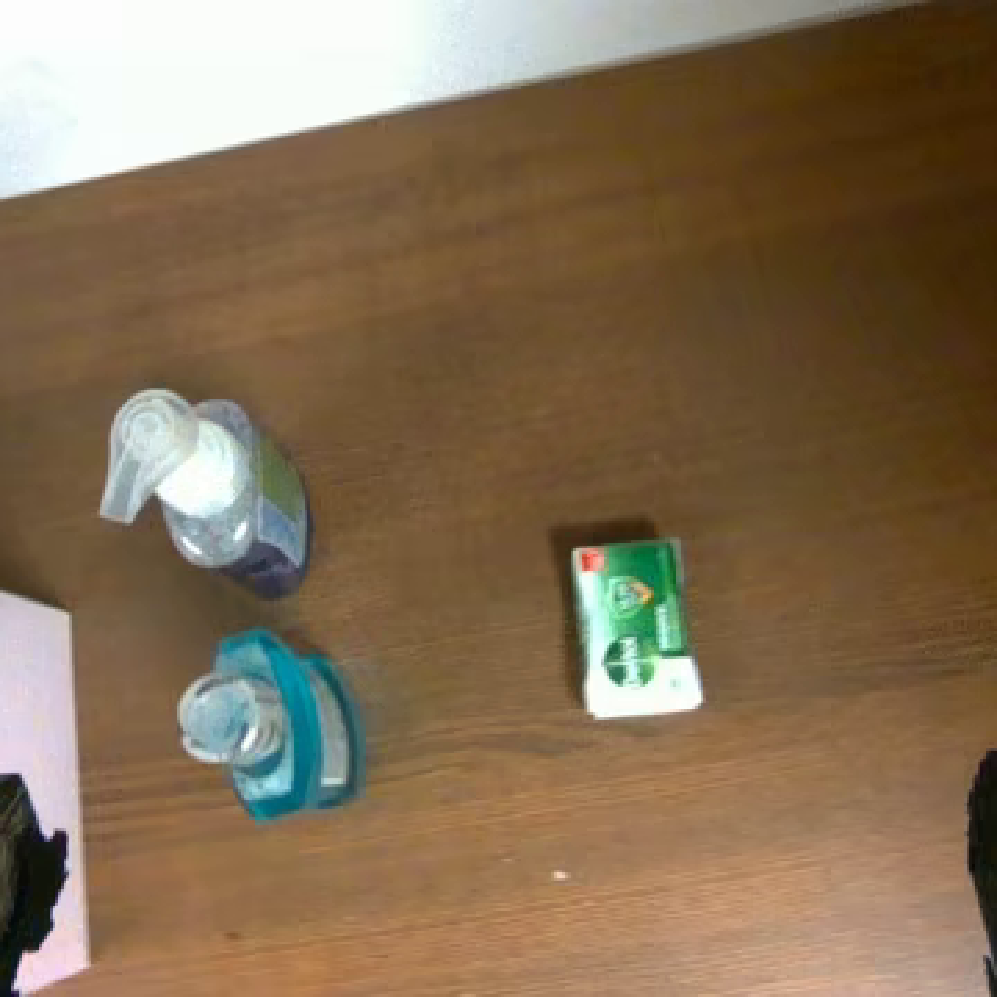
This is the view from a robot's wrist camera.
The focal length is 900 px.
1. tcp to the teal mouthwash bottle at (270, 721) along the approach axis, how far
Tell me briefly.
The teal mouthwash bottle at (270, 721): 0.193 metres.
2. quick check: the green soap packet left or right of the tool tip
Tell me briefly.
From what I can see, right.
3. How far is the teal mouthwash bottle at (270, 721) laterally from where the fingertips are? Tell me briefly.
I'd say 0.074 metres to the left.
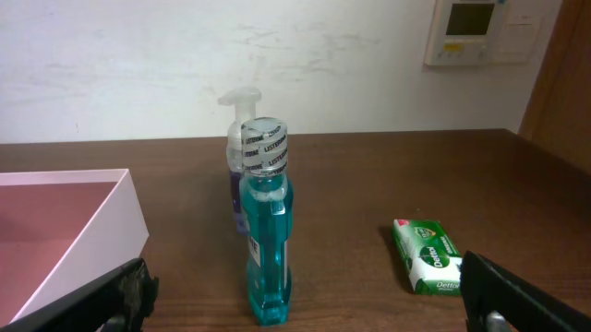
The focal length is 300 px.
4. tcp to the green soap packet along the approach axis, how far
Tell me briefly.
The green soap packet: 0.155 metres.
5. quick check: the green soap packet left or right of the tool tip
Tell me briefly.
From what I can see, right.
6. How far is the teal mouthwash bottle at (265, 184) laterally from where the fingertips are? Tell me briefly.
I'd say 0.019 metres to the left.
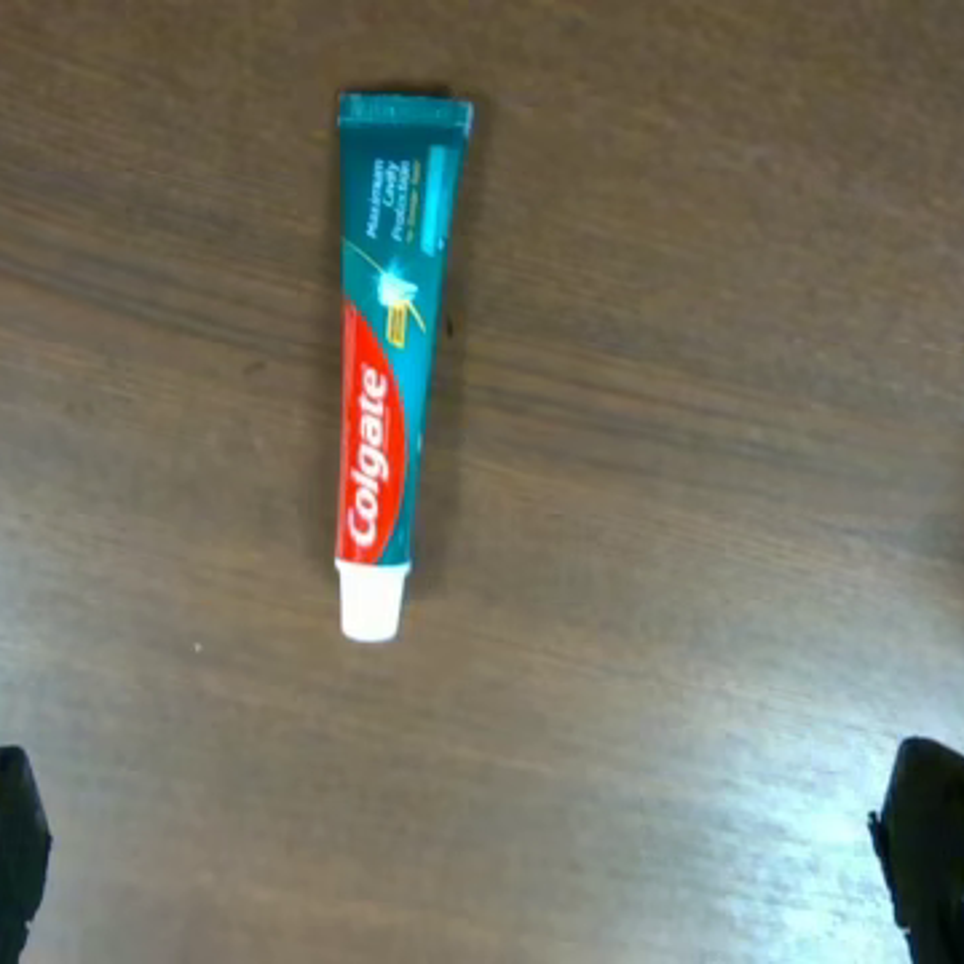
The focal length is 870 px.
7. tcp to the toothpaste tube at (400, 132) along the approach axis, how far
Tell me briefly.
The toothpaste tube: 0.168 metres.
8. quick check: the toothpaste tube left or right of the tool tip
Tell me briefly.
From what I can see, left.
